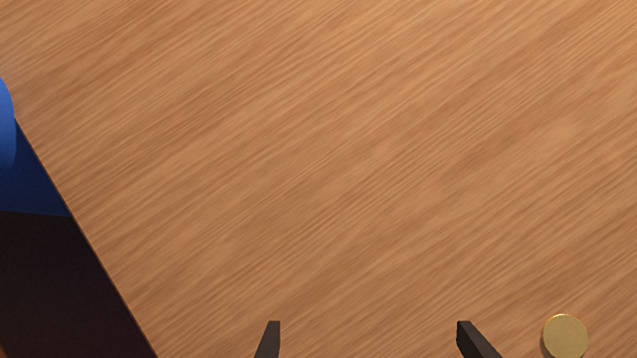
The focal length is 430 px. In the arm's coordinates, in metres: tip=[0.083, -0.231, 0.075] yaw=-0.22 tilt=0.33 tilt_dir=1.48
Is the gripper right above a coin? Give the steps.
Coin: pixel (564, 336)
Where the gripper would land: (356, 296)
Offset right in the picture ~ 0.106 m
Offset up in the picture ~ -0.019 m
Picture right, in the arm's axes = (cos(yaw), sin(yaw)) = (cos(-0.22), sin(-0.22)) = (0.976, -0.218)
Picture up, in the arm's axes = (-sin(yaw), cos(yaw)) = (0.218, 0.976)
Move = offset right * picture right + offset up * picture up = 0.106 * (0.976, -0.218) + (-0.019) * (0.218, 0.976) = (0.099, -0.042) m
New position = tip + move = (0.083, -0.231) + (0.099, -0.042) = (0.182, -0.273) m
Length of the move = sqrt(0.099**2 + (-0.042)**2) = 0.108 m
Lined up (within 0.02 m)? 0.108 >= 0.02, so no
